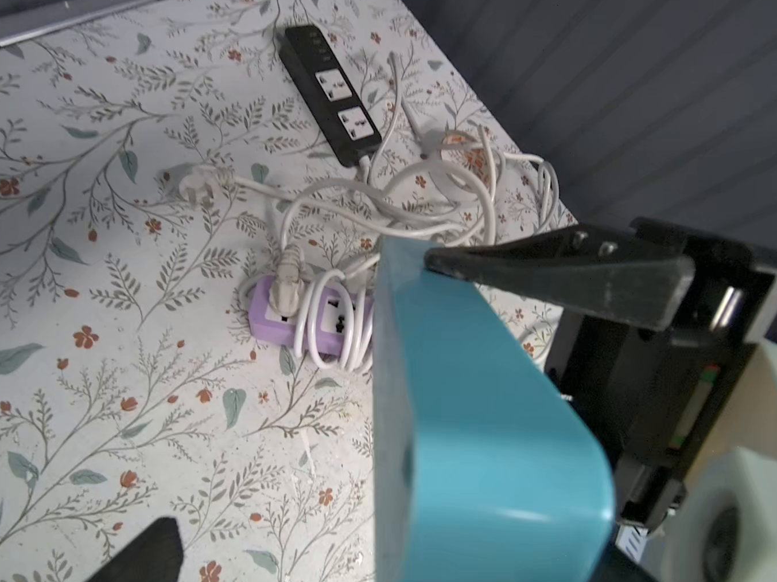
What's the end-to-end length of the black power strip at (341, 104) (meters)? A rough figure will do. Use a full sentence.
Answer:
At full length, the black power strip at (341, 104) measures close to 0.17 meters.
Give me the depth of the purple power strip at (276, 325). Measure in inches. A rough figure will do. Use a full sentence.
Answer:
The distance from the camera to the purple power strip at (276, 325) is 13 inches.
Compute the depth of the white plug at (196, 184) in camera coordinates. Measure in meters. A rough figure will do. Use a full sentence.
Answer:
From the lens, the white plug at (196, 184) is about 0.35 meters away.
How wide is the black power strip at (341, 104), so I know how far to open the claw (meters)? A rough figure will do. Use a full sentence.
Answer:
To grasp the black power strip at (341, 104), the gripper must open about 0.06 meters.
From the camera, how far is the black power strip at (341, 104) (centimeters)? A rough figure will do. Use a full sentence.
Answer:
Seen from the camera, the black power strip at (341, 104) lies at a depth of 44 centimeters.
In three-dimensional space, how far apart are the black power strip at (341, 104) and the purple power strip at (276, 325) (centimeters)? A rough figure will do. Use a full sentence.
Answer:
The actual distance between the black power strip at (341, 104) and the purple power strip at (276, 325) is close to 26 centimeters.
